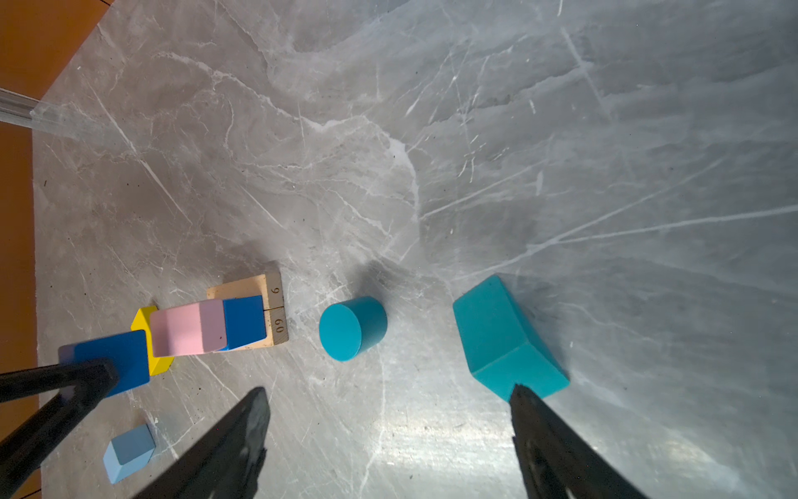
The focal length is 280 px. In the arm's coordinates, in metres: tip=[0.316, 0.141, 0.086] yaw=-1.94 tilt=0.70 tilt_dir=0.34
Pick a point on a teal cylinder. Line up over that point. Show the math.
Teal cylinder: pixel (351, 329)
Going straight down, the gripper lands at: (448, 342)
Gap right in the picture: about -0.044 m
Gap up in the picture: about 0.009 m
Picture right, in the arm's axes = (cos(yaw), sin(yaw)) = (cos(-1.94), sin(-1.94)) = (-0.361, -0.933)
Picture up, in the arm's axes = (-sin(yaw), cos(yaw)) = (0.933, -0.361)
Move = gap right * picture right + gap up * picture up = -0.044 * (-0.361, -0.933) + 0.009 * (0.933, -0.361) = (0.024, 0.038) m
New position = tip + move = (0.316, 0.141) + (0.024, 0.038) = (0.340, 0.179) m
Distance to move = sqrt(0.024^2 + 0.038^2) = 0.045 m
Lined up before the move (within 0.02 m)? 0.045 >= 0.02, so no
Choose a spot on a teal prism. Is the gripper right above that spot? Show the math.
Teal prism: pixel (505, 337)
Going straight down, the gripper lands at: (448, 342)
Gap right in the picture: about 0.033 m
Gap up in the picture: about 0.013 m
Picture right, in the arm's axes = (cos(yaw), sin(yaw)) = (cos(-1.94), sin(-1.94)) = (-0.361, -0.933)
Picture up, in the arm's axes = (-sin(yaw), cos(yaw)) = (0.933, -0.361)
Move = gap right * picture right + gap up * picture up = 0.033 * (-0.361, -0.933) + 0.013 * (0.933, -0.361) = (0.000, -0.035) m
New position = tip + move = (0.316, 0.141) + (0.000, -0.035) = (0.316, 0.106) m
Distance to move = sqrt(0.000^2 + (-0.035)^2) = 0.035 m
Lined up (within 0.02 m)? 0.035 >= 0.02, so no
